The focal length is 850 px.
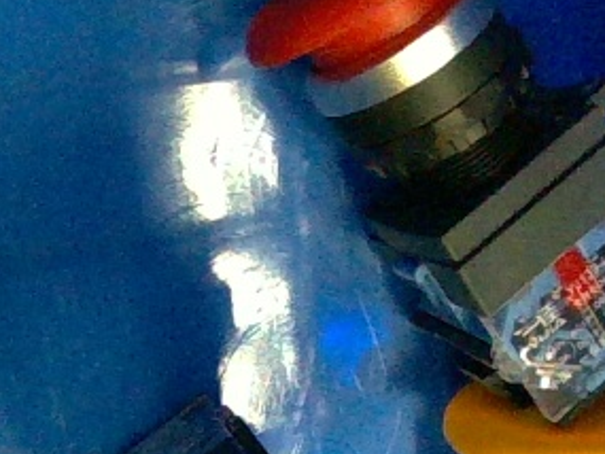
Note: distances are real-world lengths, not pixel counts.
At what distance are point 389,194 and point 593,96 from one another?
0.109 feet

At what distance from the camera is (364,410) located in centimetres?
15.6

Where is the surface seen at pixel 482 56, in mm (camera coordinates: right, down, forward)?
(24, -23, 122)

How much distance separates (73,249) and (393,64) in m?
0.06

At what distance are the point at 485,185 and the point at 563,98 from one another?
0.067 feet

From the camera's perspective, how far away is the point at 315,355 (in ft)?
0.50

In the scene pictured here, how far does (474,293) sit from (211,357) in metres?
0.05

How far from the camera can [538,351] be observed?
0.438 feet

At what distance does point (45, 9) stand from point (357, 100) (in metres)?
0.05

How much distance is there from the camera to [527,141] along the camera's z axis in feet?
0.43

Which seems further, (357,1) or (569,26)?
(569,26)

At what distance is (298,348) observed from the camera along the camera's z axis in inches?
5.91

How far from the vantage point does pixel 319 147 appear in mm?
147

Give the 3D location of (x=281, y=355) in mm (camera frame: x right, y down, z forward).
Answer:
(-4, 23, 149)

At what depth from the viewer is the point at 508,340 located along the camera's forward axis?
5.18 inches

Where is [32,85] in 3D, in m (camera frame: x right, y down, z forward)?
(-0.042, -0.022, 0.130)

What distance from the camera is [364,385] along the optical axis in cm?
15.5

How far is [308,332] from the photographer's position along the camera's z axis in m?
0.15

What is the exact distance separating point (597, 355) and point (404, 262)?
0.03 metres
